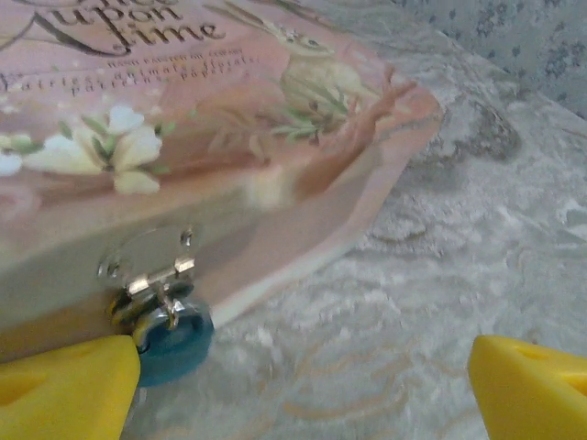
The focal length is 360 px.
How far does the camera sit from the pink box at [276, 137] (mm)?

100 millimetres

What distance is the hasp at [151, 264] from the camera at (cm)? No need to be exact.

9 centimetres

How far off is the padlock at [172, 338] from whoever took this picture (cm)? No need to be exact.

10 centimetres

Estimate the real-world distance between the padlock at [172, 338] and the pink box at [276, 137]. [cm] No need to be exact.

6 centimetres

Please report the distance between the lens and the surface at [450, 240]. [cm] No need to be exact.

22 centimetres

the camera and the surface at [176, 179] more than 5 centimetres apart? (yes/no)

yes

